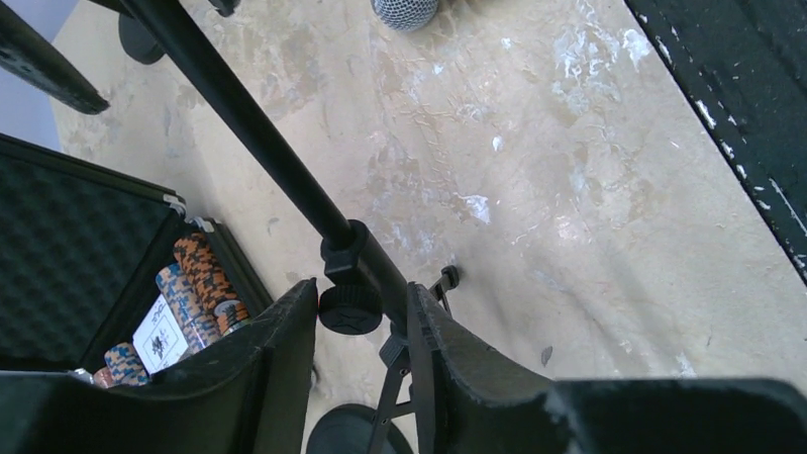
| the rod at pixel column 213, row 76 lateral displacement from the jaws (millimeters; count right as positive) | -36 |
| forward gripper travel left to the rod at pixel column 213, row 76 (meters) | 0.020 |
